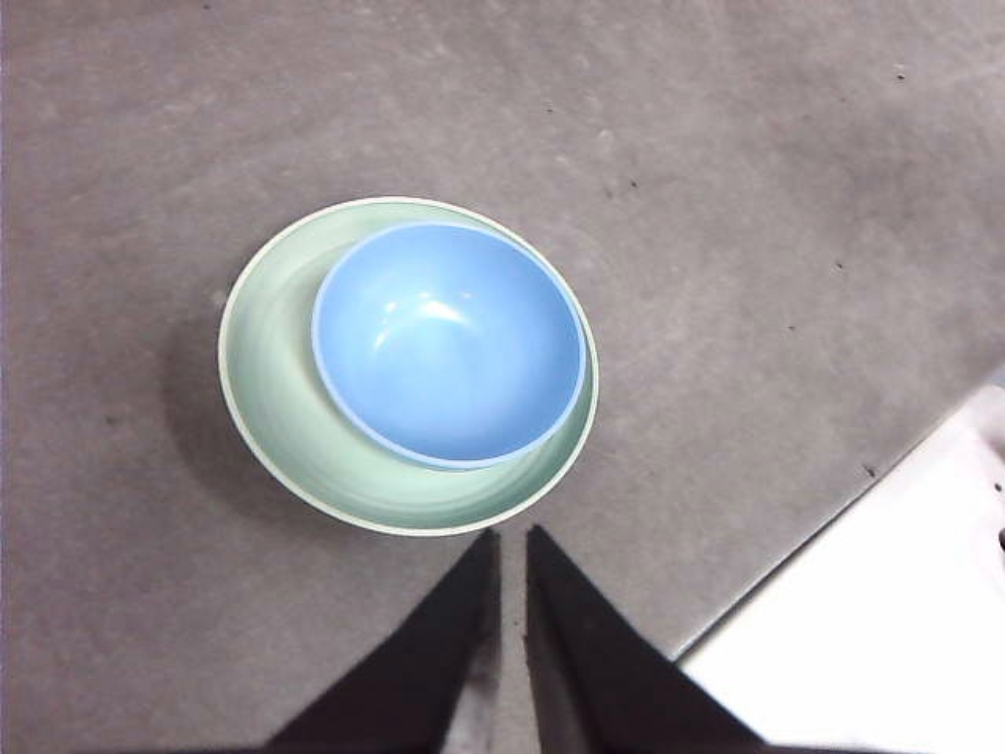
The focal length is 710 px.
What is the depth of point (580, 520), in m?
0.39
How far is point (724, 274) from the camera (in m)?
0.49
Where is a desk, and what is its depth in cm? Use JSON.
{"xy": [756, 236], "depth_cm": 51.8}
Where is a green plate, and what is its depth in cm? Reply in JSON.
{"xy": [275, 409], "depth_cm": 33.2}
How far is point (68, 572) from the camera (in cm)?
31.5
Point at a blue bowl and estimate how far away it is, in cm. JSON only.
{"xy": [448, 346], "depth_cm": 39.3}
